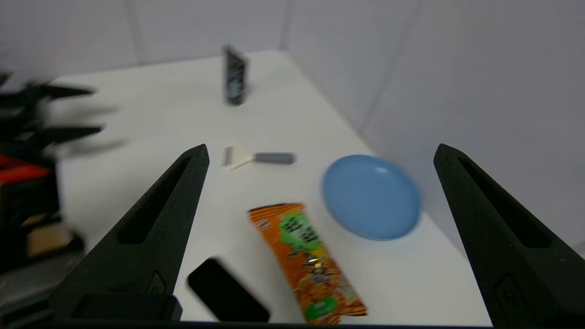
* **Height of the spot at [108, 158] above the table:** 0.0 inches.
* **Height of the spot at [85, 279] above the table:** 15.6 inches.
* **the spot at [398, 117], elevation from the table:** 4.6 inches.
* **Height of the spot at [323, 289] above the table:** 1.9 inches.
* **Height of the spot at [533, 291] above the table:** 16.2 inches.
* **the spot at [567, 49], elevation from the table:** 14.0 inches.
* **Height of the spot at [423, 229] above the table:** 0.0 inches.
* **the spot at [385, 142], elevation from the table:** 1.7 inches.
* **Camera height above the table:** 18.4 inches.
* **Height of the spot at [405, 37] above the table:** 10.0 inches.
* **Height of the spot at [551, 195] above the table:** 8.0 inches.
